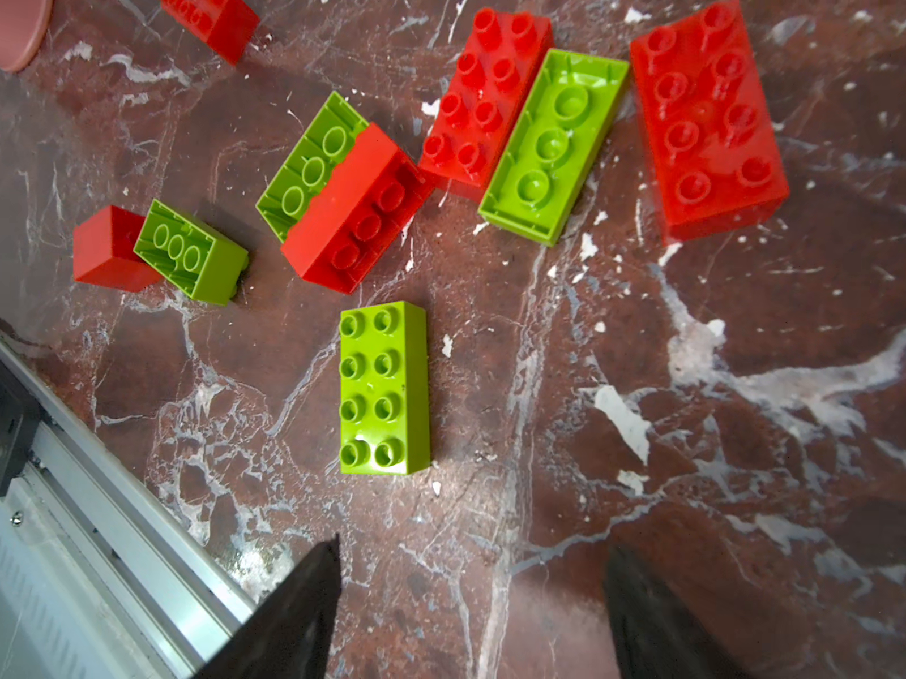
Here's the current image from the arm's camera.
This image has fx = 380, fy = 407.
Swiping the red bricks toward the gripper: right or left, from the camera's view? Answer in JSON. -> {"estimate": "left"}
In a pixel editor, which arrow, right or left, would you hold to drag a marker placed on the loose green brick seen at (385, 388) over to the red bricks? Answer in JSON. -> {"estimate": "right"}
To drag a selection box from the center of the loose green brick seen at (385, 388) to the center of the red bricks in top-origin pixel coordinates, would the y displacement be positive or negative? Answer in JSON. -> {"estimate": "negative"}
